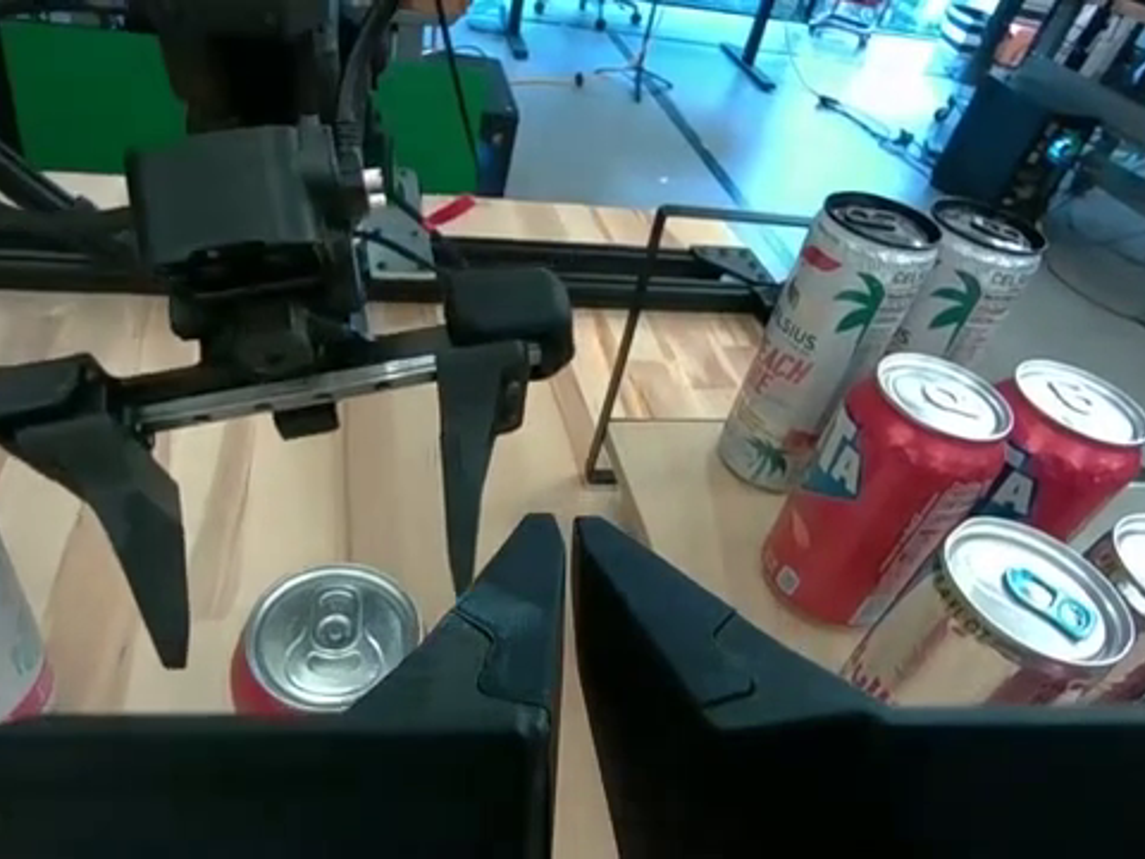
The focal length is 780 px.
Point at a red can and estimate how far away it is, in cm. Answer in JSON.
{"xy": [907, 461], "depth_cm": 30.0}
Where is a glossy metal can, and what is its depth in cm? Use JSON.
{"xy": [335, 631], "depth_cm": 24.2}
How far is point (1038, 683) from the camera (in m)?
0.208
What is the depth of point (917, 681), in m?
0.231
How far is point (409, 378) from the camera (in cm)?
25.9
